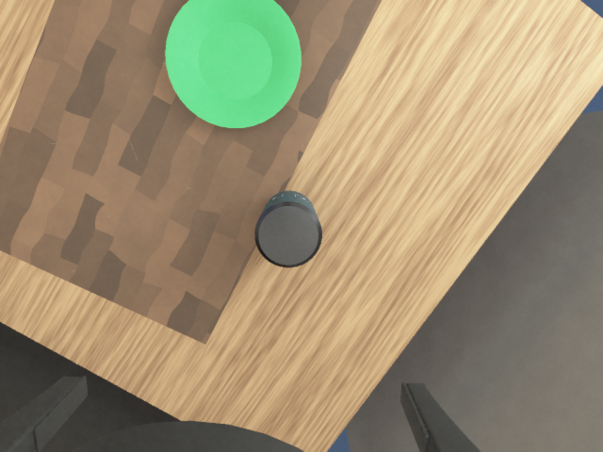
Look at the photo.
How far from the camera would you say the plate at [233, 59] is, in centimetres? 45.5 cm.
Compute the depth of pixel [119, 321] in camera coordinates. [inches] 20.3 in.
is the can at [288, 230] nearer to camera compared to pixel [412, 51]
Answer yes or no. Yes.
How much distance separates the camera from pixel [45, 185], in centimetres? 48.0 cm.
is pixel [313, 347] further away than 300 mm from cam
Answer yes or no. Yes.
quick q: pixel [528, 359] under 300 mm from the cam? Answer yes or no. No.
